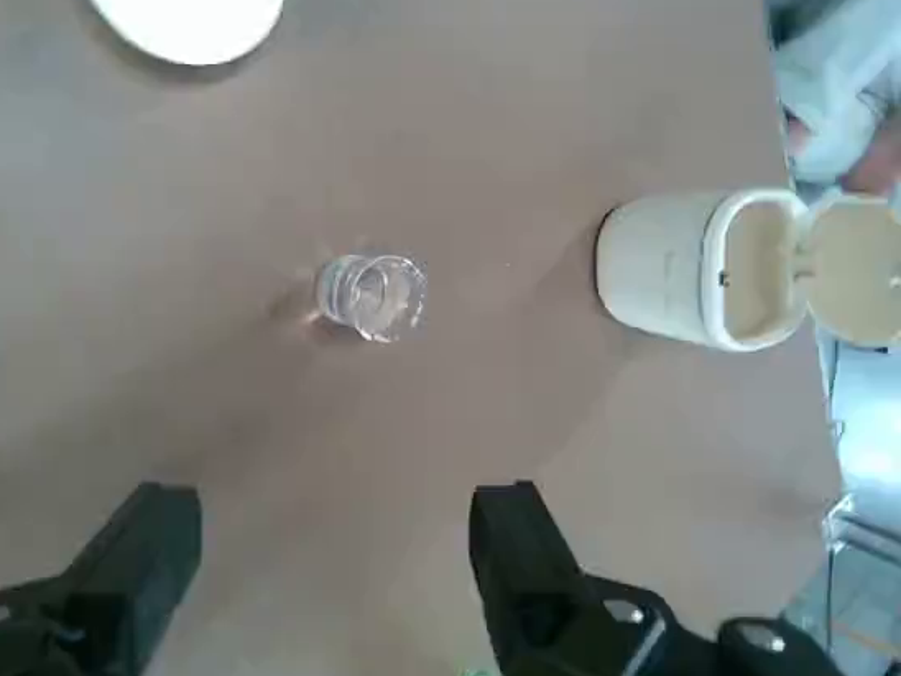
* **breadth of the measuring cup (centimeters):** 6.3
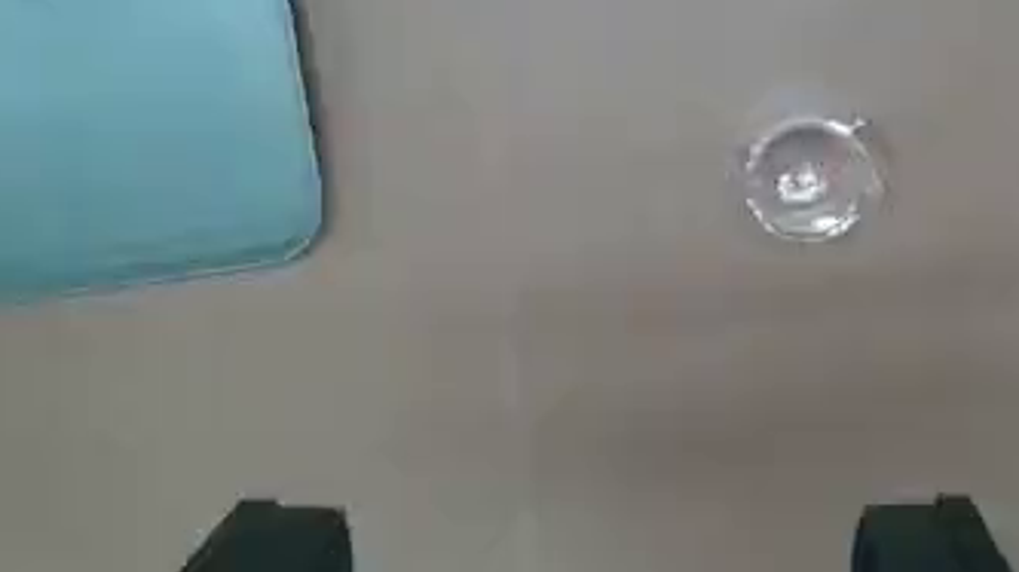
* **breadth of the upright measuring cup (centimeters):** 7.2
